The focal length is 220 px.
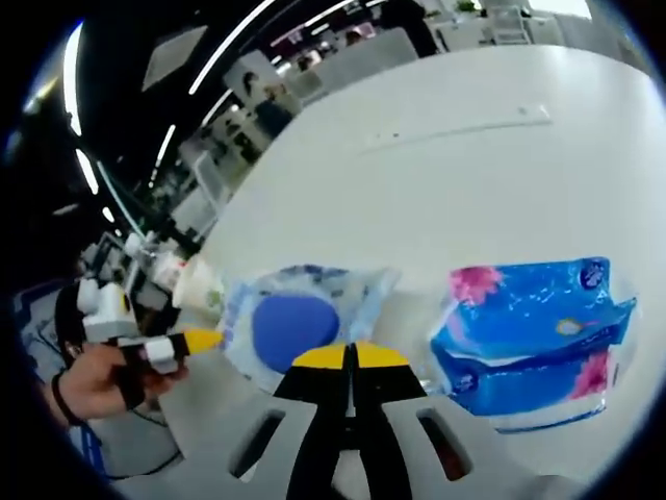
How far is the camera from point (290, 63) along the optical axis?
8.096 feet

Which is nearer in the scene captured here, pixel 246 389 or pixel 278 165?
pixel 246 389

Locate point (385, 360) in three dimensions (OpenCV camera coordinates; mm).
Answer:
(18, 49, 82)

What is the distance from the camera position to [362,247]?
0.671 feet

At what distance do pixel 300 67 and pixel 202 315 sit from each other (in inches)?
124.36

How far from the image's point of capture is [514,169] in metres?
0.153

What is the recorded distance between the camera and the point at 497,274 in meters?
0.116

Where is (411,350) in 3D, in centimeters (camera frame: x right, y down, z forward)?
(4.5, 7.0, 12.9)

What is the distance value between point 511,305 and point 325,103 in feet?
2.741

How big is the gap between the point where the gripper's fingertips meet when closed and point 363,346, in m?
0.033

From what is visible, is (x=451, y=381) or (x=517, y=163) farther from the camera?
(x=517, y=163)

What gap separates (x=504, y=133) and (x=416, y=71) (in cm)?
46.2

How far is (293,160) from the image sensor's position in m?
0.458

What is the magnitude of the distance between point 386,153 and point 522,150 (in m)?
0.176

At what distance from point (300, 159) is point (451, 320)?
42.6 cm

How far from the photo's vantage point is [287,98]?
9.053ft

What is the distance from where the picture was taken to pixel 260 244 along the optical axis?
320 mm

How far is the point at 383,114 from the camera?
0.362m

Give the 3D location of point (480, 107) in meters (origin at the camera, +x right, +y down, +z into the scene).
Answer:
(0.196, -0.196, 0.226)

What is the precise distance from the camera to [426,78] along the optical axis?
38.6 cm

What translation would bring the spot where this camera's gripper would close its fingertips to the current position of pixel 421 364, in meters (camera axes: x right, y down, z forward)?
(0.039, 0.021, -0.008)

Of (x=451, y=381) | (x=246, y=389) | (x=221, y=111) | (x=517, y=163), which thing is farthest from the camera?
(x=221, y=111)

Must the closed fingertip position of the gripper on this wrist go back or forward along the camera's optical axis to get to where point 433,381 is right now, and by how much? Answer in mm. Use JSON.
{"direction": "back", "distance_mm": 28}

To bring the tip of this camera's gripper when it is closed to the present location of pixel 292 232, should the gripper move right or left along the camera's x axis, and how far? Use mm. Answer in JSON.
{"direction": "left", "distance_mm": 77}

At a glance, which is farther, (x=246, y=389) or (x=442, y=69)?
(x=442, y=69)

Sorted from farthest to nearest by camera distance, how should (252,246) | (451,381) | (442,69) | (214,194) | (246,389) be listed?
(214,194), (442,69), (252,246), (246,389), (451,381)

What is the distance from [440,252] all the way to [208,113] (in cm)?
482.1
